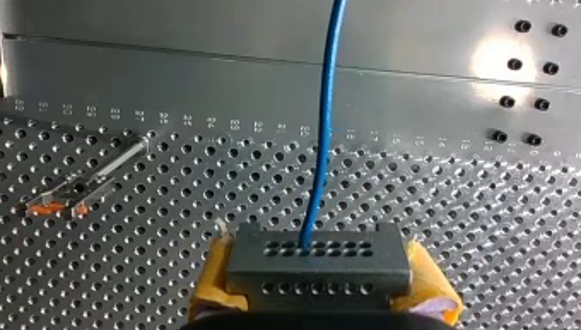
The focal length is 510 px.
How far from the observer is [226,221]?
0.47 m

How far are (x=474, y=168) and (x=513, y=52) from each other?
3.99 inches

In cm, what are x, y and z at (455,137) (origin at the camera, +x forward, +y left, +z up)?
(43.9, -14.2, 2.4)

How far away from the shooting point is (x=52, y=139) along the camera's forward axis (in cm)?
45.0

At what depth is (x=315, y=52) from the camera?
424 millimetres

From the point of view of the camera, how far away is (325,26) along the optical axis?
1.372 feet

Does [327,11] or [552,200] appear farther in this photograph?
[552,200]

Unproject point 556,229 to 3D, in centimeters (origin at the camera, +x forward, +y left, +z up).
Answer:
(45.9, -24.2, -5.9)

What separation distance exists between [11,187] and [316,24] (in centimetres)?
30.1

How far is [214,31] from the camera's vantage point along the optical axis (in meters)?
0.42

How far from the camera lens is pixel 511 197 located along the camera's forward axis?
0.45 m

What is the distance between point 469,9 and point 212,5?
0.20 m

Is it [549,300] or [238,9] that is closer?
[238,9]

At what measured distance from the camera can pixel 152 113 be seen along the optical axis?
1.450ft

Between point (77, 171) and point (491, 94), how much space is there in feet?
1.18

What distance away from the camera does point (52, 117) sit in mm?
445

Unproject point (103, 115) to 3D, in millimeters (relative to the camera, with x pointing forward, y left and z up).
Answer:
(443, 157, 41)

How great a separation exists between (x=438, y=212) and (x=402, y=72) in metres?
0.13

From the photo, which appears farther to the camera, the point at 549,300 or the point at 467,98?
the point at 549,300

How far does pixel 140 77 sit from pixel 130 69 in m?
0.01

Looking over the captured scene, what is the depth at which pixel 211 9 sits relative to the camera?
418mm
